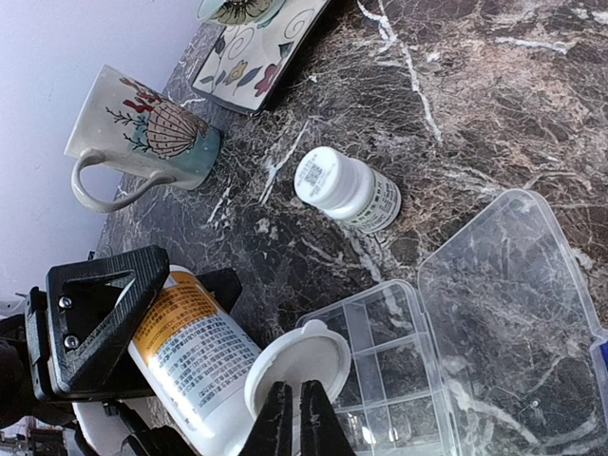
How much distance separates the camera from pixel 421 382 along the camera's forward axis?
12.6 cm

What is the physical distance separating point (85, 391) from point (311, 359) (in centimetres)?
11.1

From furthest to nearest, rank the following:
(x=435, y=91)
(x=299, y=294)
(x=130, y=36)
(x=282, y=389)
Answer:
(x=130, y=36) → (x=299, y=294) → (x=435, y=91) → (x=282, y=389)

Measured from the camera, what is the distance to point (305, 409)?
0.077m

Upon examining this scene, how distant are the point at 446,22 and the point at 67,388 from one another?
287 millimetres

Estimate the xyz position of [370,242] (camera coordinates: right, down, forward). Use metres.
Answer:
(0.039, 0.007, 0.166)

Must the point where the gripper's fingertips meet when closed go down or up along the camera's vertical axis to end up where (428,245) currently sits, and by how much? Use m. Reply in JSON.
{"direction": "up", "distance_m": 0.044}

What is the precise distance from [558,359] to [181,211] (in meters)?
0.339

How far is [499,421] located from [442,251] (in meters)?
0.080

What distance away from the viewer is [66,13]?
1.399ft

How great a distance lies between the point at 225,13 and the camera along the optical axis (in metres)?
0.268

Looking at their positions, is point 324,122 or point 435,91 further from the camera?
point 324,122

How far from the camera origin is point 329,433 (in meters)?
0.064

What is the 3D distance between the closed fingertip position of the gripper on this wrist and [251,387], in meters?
0.015

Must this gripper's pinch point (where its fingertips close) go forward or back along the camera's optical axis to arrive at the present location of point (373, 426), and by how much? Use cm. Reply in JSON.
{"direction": "forward", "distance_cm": 4.0}

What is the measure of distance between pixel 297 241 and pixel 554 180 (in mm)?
148

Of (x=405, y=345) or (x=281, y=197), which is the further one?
(x=281, y=197)

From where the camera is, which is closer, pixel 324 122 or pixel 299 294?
pixel 299 294

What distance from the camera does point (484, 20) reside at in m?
0.142

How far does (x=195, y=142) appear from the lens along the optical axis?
0.950 feet

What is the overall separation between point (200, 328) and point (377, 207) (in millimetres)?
92

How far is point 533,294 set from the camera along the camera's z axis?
0.104 meters

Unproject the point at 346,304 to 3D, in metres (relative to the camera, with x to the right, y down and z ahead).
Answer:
(0.027, 0.040, 0.166)

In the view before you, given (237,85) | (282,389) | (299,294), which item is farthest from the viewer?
(237,85)

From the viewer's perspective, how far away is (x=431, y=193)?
148 mm

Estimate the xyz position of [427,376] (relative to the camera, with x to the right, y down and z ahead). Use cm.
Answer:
(5.8, 6.5, 12.5)

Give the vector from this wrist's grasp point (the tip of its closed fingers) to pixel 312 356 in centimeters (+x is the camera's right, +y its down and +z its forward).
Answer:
(0.5, -1.1, 0.5)
